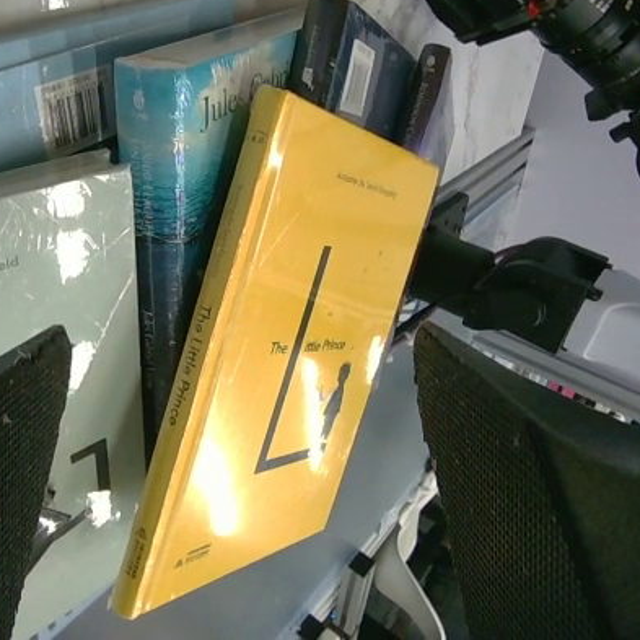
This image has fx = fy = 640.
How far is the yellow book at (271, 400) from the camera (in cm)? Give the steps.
Actual size: about 21.2 cm
Edges: (221, 576), (351, 123)
Size in pixels = sqrt((351 - 221)^2 + (576 - 123)^2) = 471 px
Distance from the camera = focal length * actual size / size in pixels = 640 * 21.2 / 471 = 28.8 cm
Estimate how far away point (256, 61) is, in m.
0.248
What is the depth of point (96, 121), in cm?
23.2
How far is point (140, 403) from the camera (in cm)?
27.1
